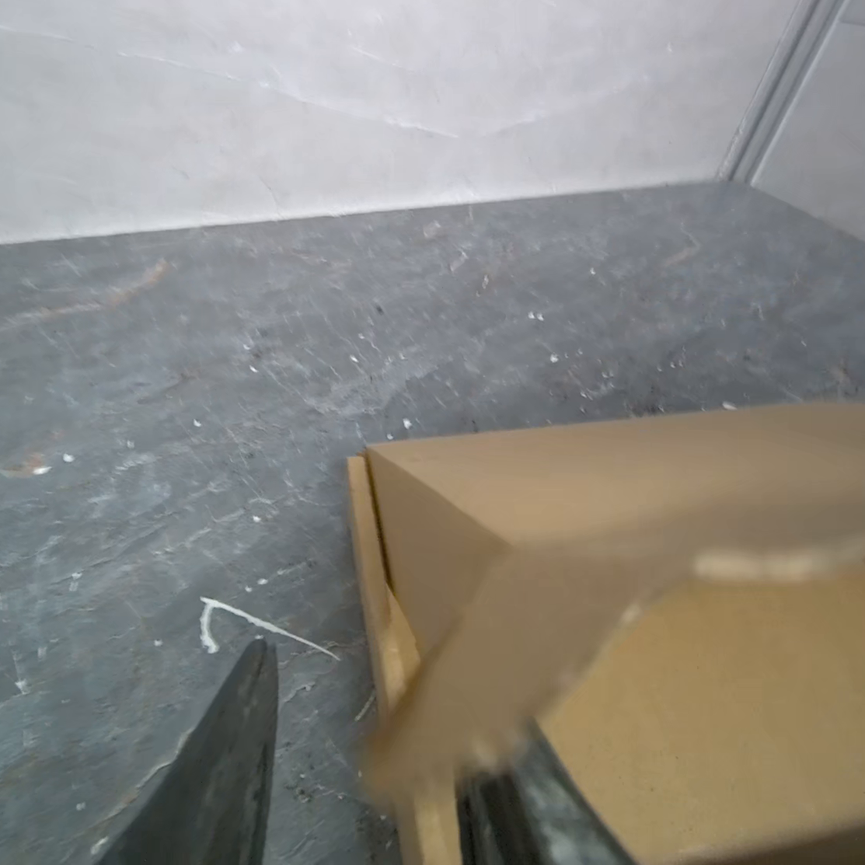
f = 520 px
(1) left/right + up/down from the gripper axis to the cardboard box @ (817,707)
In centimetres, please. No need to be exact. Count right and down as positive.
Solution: [+20, +13]
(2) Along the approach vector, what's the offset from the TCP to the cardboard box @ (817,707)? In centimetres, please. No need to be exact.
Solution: 8
